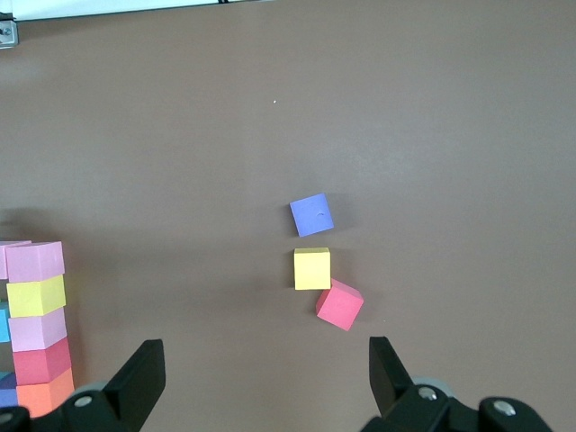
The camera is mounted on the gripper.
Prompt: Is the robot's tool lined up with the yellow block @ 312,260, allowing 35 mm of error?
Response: No.

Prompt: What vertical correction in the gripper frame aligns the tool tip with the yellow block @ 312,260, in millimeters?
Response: 60 mm down.

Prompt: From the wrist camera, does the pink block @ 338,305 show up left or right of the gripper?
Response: Right.

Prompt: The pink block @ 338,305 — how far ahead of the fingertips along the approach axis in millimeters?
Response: Around 411 mm.

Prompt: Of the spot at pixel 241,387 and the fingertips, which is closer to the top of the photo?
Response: The fingertips.

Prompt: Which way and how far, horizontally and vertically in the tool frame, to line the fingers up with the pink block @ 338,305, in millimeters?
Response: 97 mm right / 138 mm down.

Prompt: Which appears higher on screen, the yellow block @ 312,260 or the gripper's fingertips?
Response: The yellow block @ 312,260.

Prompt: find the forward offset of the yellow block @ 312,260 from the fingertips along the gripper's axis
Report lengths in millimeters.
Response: Around 413 mm.

